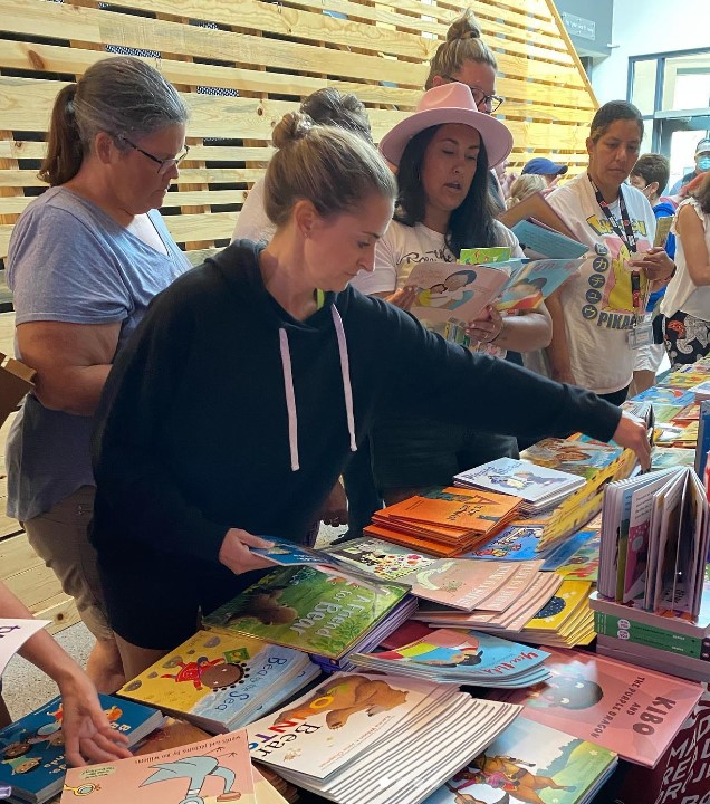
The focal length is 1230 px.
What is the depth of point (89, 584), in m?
2.233
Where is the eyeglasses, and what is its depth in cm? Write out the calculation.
Position in the image: (159, 161)
Edge pixels: (121, 139), (179, 163)
Span in the image = sqrt((179 - 121)^2 + (163 - 139)^2) = 63 px
Physical span ≈ 11.3 cm
Distance from the camera = focal length * physical span / span in the image = 1230 * 11.3 / 63 = 220.6 cm
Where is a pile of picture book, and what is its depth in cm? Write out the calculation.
Position in the image: (317, 611)
Edge pixels: (203, 620), (415, 609)
Span in the image = sqrt((415 - 203)^2 + (620 - 609)^2) = 212 px
Physical span ≈ 31.8 cm
Distance from the camera = focal length * physical span / span in the image = 1230 * 31.8 / 212 = 184.5 cm
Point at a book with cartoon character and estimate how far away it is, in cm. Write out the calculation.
Position in the image: (376, 736)
Edge pixels: (249, 747), (515, 716)
Span in the image = sqrt((515 - 249)^2 + (747 - 716)^2) = 268 px
Physical span ≈ 34.9 cm
Distance from the camera = focal length * physical span / span in the image = 1230 * 34.9 / 268 = 160.2 cm
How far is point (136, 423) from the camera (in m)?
1.859
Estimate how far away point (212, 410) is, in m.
1.896
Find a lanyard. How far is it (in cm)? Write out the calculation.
Position in the image: (623, 237)
Edge pixels: (587, 173), (640, 312)
Span in the image = sqrt((640 - 587)^2 + (312 - 173)^2) = 149 px
Physical span ≈ 38.4 cm
Distance from the camera = focal length * physical span / span in the image = 1230 * 38.4 / 149 = 317.0 cm
